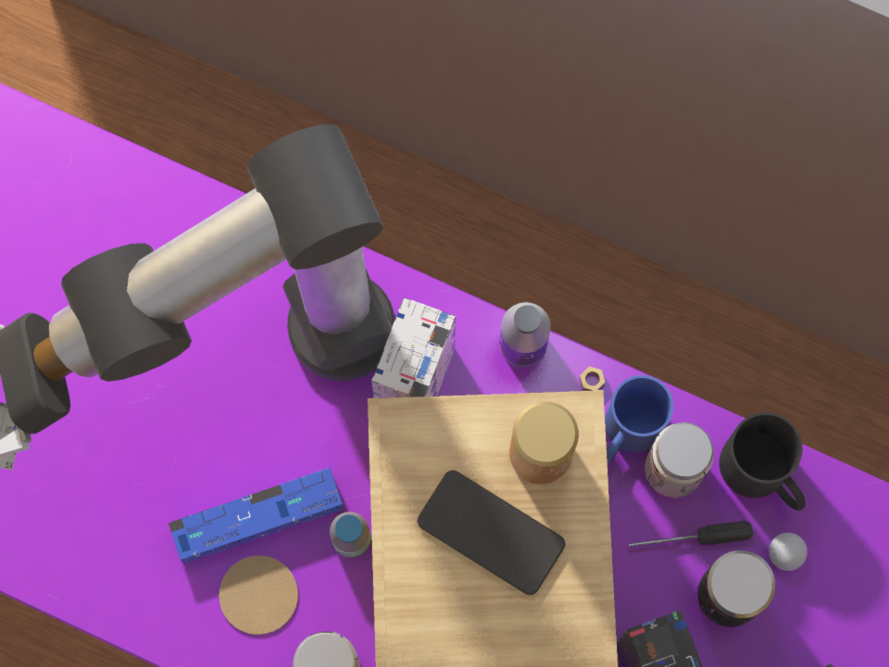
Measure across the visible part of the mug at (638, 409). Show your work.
True size ≈ 8.9 cm
Opposite edges: (637, 376), (640, 451)
Size in the image = √((640 - 637)² + (451 - 376)²) = 75 px
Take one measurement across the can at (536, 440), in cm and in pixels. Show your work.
True size ≈ 6.4 cm
Opposite edges: (512, 432), (573, 453)
Size in the image = √((573 - 512)² + (453 - 432)²) = 65 px
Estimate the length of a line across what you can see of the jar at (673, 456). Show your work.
True size ≈ 6.4 cm
Opposite edges: (653, 445), (705, 474)
Size in the image = √((705 - 653)² + (474 - 445)²) = 60 px
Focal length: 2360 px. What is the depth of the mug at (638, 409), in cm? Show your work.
Distance = focal length · true size / size in the image = 2360 · 8.9 / 75 = 280.1 cm
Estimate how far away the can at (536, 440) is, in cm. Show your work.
Distance = focal length · true size / size in the image = 2360 · 6.4 / 65 = 232.4 cm
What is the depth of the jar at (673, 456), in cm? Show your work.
Distance = focal length · true size / size in the image = 2360 · 6.4 / 60 = 251.7 cm
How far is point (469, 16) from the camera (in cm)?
290.1
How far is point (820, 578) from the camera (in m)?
2.676
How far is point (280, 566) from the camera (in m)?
2.674
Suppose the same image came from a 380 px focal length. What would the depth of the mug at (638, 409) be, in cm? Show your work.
Distance = focal length · true size / size in the image = 380 · 8.9 / 75 = 45.1 cm
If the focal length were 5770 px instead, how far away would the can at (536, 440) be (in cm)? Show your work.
Distance = focal length · true size / size in the image = 5770 · 6.4 / 65 = 568.1 cm
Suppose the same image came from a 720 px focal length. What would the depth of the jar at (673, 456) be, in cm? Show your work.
Distance = focal length · true size / size in the image = 720 · 6.4 / 60 = 76.8 cm
